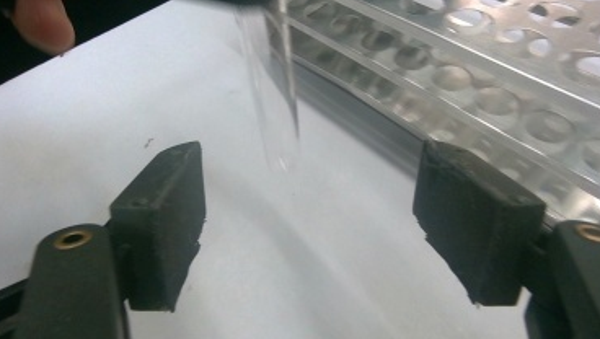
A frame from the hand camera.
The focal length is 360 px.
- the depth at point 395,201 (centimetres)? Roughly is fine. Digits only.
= 19
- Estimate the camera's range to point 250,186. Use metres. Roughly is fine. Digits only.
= 0.20
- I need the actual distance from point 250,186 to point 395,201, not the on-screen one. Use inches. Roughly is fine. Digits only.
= 3
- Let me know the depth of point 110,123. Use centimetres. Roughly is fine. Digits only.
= 24
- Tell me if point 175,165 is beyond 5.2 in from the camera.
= no
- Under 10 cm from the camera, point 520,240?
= yes
